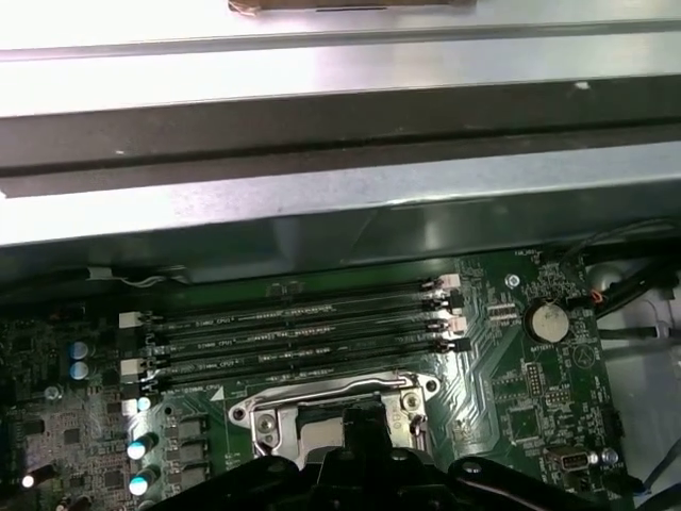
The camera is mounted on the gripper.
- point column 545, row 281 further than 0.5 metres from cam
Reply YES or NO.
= NO.
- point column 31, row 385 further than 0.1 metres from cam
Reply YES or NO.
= YES.
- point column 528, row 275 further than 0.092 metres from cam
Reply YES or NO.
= YES.
